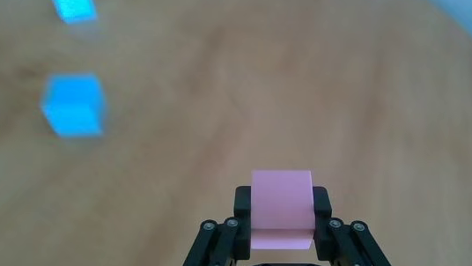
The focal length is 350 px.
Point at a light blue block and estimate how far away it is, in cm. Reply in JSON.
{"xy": [73, 102], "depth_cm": 23.6}
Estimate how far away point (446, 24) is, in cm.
40.6
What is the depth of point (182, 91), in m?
0.295
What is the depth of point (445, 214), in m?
0.238
